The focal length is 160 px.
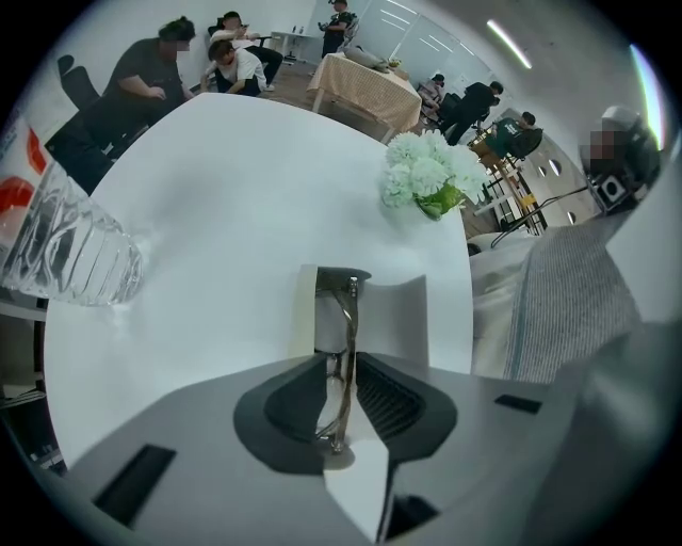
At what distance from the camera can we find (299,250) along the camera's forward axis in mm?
145

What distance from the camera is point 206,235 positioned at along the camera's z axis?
0.12 metres

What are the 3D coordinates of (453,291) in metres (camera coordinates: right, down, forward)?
(0.165, 0.029, 0.211)

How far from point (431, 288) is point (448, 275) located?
0.05 meters

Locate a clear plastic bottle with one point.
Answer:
(64,251)

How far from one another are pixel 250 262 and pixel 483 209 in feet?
12.20

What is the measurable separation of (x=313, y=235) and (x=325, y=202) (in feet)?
0.15

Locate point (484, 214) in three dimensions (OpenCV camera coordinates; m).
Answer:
(2.806, -1.142, 2.471)

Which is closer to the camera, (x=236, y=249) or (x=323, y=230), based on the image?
(x=236, y=249)

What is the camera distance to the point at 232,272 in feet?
0.39

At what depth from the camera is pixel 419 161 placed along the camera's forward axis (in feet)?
0.51

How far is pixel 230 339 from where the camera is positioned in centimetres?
10.4

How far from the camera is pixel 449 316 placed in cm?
19.5

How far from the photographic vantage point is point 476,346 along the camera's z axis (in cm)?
20.7

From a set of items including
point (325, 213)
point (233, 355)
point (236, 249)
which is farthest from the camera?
point (325, 213)

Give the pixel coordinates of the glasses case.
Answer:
(306,315)

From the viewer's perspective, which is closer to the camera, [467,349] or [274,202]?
[274,202]

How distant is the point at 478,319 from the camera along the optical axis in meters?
0.22

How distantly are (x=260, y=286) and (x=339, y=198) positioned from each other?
0.13 m
